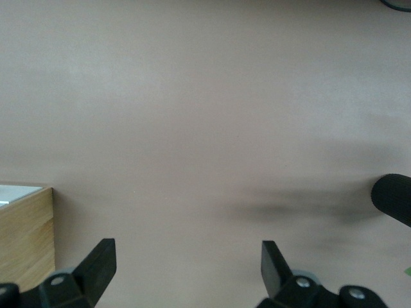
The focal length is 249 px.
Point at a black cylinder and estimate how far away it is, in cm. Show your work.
Pixel: (393, 198)
Endpoints: (390, 173), (390, 216)
Size in pixels = 216 - 173 = 43 px
True size ≈ 9.7 cm
Depth = focal length * true size / size in pixels = 249 * 9.7 / 43 = 56.2 cm
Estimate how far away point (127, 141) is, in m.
0.57
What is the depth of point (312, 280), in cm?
10.8
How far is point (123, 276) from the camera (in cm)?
61.9
